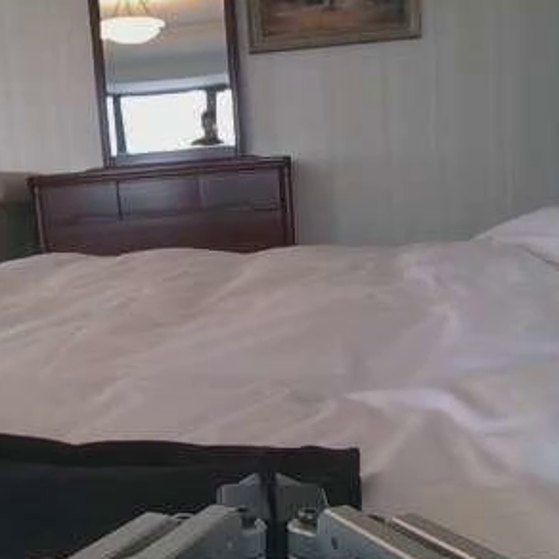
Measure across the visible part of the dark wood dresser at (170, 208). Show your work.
Physical size ~ 114.9 cm
Opposite edges: (35, 215), (291, 202)
Size in pixels = sqrt((291 - 35)**2 + (215 - 202)**2) = 256 px
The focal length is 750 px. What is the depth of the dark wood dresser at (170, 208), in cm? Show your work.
Depth = focal length * physical size / size in pixels = 750 * 114.9 / 256 = 336.6 cm
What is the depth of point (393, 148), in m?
3.59
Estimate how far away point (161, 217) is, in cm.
330.6
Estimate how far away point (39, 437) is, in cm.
51.1
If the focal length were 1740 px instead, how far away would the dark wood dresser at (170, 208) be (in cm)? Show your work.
Depth = focal length * physical size / size in pixels = 1740 * 114.9 / 256 = 781.0 cm
